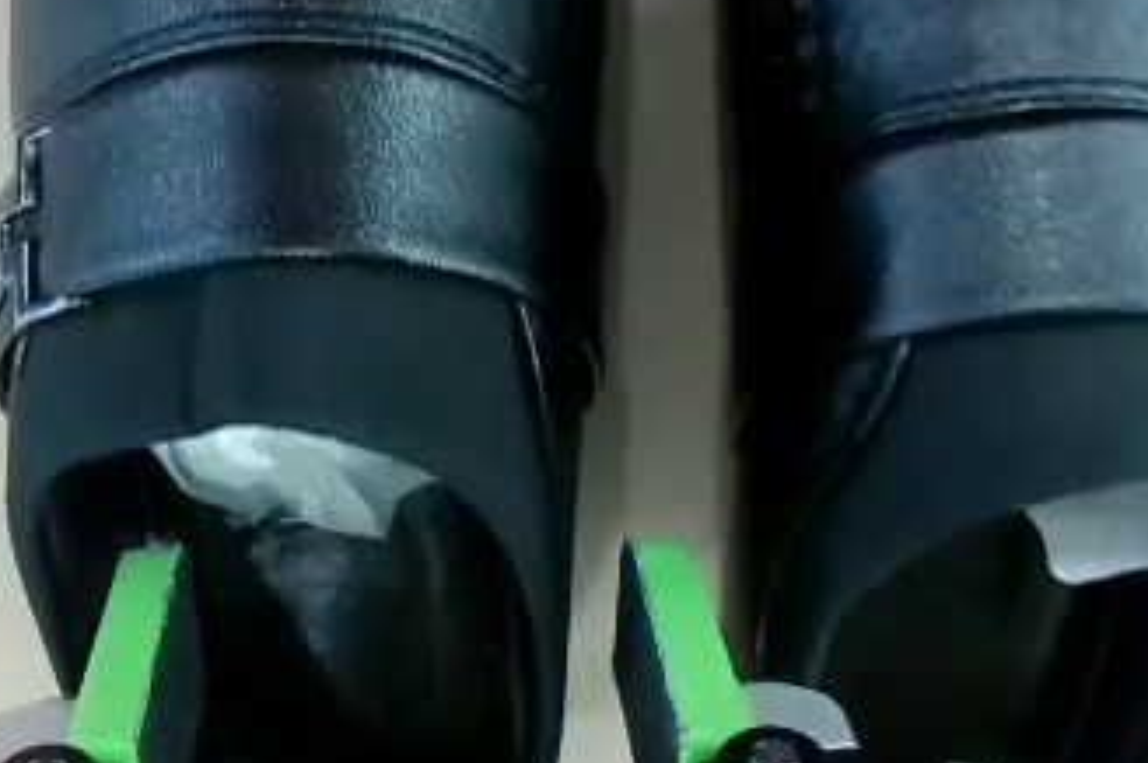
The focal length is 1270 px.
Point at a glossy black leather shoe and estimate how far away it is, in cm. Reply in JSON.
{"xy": [302, 208], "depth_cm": 12.2}
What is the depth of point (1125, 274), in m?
0.116
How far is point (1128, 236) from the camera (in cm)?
11.7
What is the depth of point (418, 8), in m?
0.133
